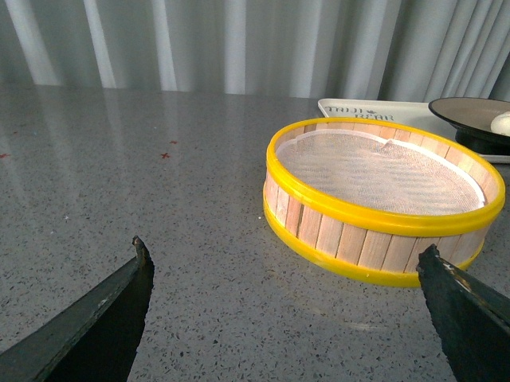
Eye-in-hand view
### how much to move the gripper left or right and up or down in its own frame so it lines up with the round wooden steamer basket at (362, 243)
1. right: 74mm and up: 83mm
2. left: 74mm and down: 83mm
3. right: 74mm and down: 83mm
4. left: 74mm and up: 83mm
3. right: 74mm and down: 83mm

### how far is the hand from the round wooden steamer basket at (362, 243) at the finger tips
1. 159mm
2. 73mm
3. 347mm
1. 159mm

